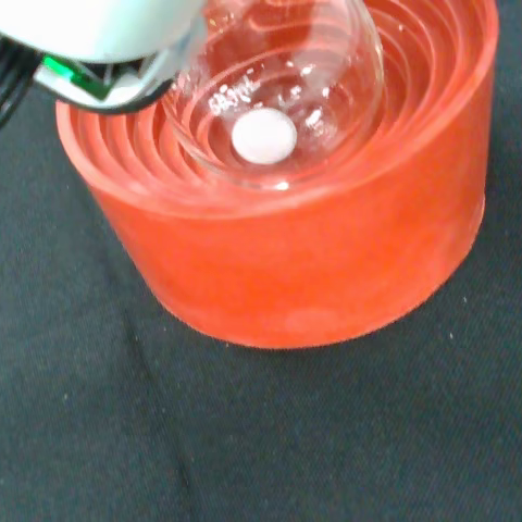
### How wide do my fingers need to spread to hold the small white pellet at 264,137? Give it in cm.
roughly 1.4 cm

### i need the depth for the flask at 278,99
Give it in cm.
roughly 14.6 cm

### Say the depth of the stand at 309,273. Give it in cm.
roughly 13.2 cm

